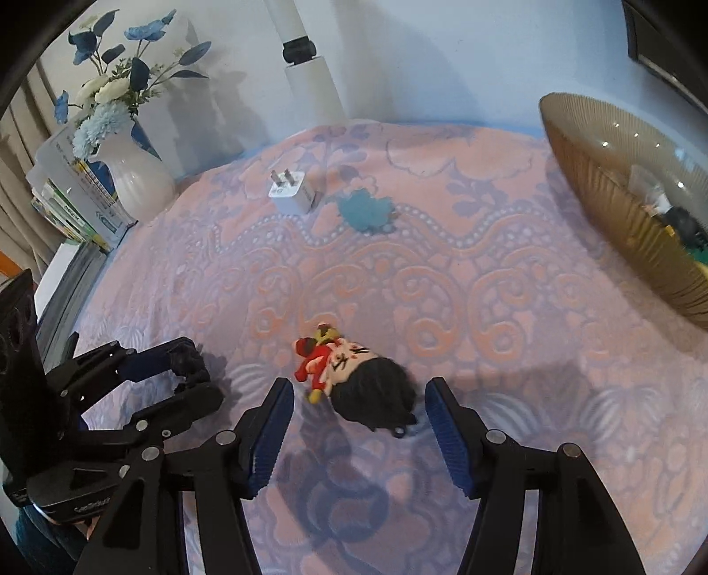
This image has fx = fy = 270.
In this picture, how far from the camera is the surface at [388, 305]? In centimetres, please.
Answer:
From where the picture was taken, the surface at [388, 305] is about 14.9 centimeters away.
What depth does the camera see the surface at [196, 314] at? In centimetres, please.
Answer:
The depth at the surface at [196, 314] is 18.5 centimeters.
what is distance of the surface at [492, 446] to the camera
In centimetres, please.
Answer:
Along the camera's viewing axis, the surface at [492, 446] is 6.8 centimeters out.
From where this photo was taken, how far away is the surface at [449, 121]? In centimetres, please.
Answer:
The distance between the lens and the surface at [449, 121] is 28.1 centimeters.
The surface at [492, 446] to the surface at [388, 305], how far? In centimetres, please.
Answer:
The distance from the surface at [492, 446] to the surface at [388, 305] is 9.5 centimeters.
